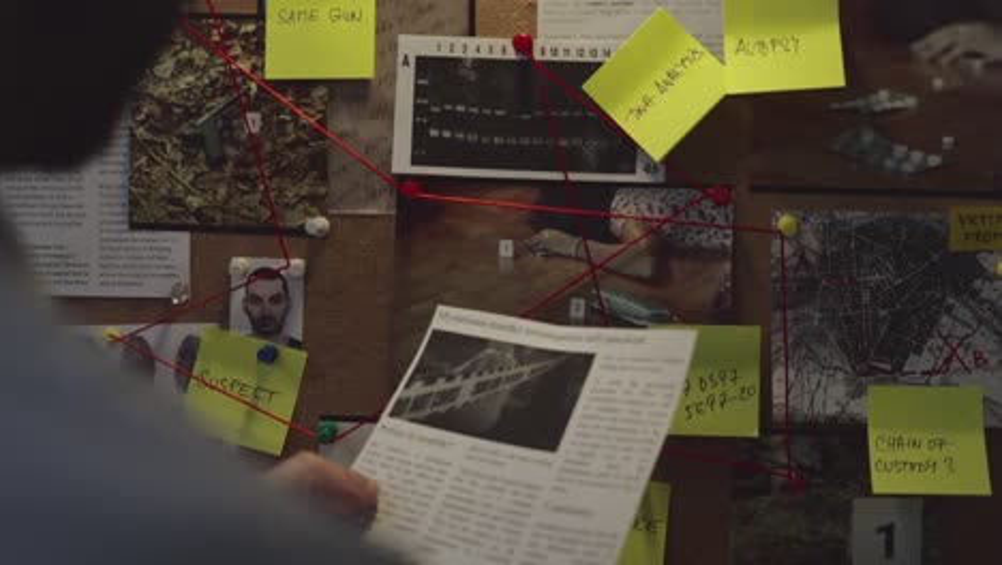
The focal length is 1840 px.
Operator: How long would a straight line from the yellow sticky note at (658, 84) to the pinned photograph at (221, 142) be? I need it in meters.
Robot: 0.32
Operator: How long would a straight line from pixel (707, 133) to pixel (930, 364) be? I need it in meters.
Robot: 0.23
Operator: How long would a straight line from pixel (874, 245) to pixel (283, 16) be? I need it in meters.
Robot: 0.45
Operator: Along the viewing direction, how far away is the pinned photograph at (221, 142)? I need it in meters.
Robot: 1.32
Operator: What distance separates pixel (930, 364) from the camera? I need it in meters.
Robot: 1.30
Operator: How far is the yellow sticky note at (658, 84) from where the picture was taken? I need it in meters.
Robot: 1.27
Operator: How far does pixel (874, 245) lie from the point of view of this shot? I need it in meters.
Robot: 1.30
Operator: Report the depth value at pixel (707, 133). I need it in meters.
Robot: 1.30
